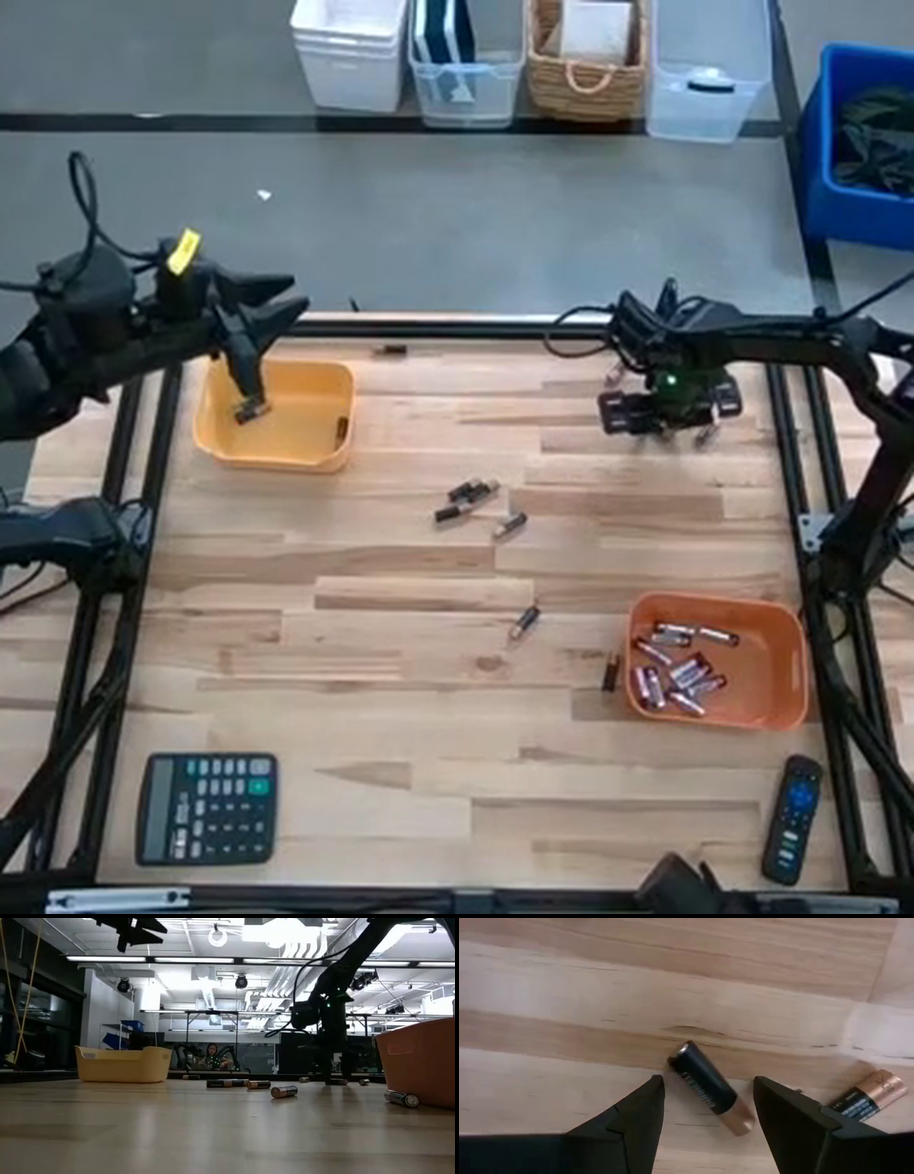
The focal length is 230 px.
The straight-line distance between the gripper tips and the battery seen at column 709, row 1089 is 1 cm.
